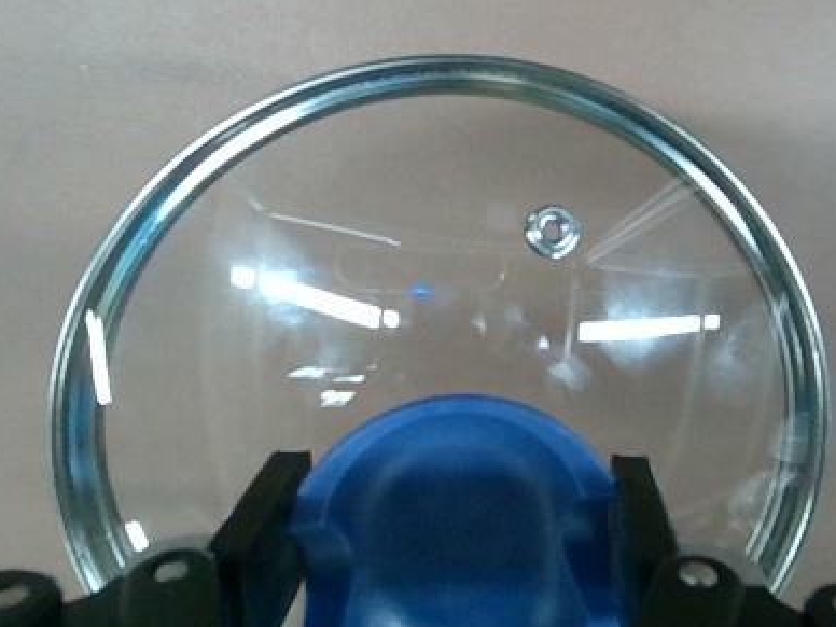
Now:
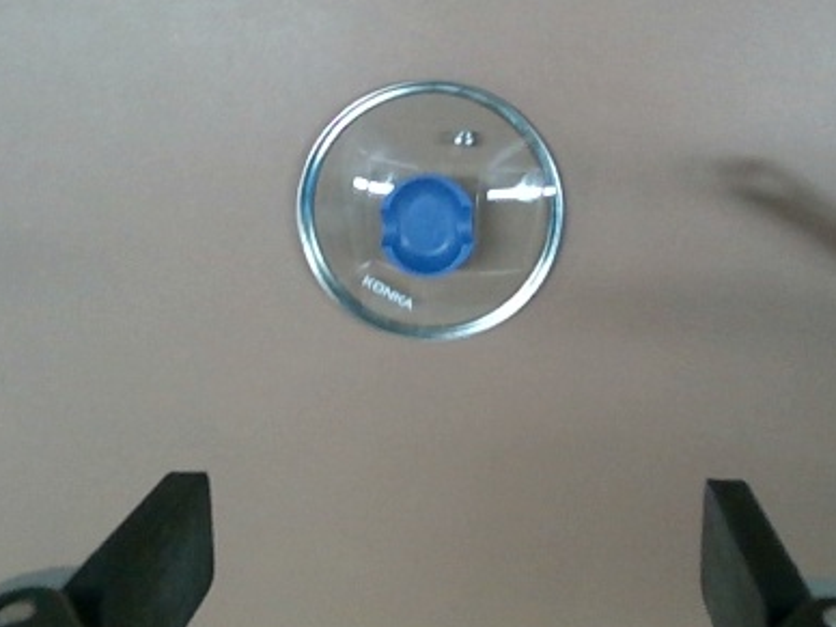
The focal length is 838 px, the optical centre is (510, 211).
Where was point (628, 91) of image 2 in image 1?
[817, 187]
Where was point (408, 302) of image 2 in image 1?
hidden
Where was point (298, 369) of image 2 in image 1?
hidden
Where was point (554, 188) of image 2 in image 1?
[694, 334]
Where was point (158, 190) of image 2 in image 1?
[51, 320]
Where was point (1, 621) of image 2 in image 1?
on the gripper
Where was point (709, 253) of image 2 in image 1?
out of view
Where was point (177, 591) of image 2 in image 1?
on the gripper
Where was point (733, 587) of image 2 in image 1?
on the gripper
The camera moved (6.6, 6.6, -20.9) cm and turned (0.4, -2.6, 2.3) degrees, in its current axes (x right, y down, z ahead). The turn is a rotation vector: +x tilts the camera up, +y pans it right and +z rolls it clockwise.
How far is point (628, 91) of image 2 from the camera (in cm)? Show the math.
In image 1: (817, 187)
Lens distortion: small
Without the rotation = (817, 187) rotated by (-0.4, 2.6, -2.3) degrees = (860, 179)
Parallax in x = 860 - 628 = 232 px
Pixels from centre = 860 - 510 = 350 px
Depth = (focal length · move right - pixels from centre · move ahead) / parallax = (838 · 6.6 - 350 · (-20.9)) / 232 = (5530.8 - (-7315)) / 232 = 12845.8 / 232 = 55.4 cm
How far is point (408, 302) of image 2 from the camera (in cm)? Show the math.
In image 1: hidden, so can't triangulate
Depth by eye ≈ 56.3 cm
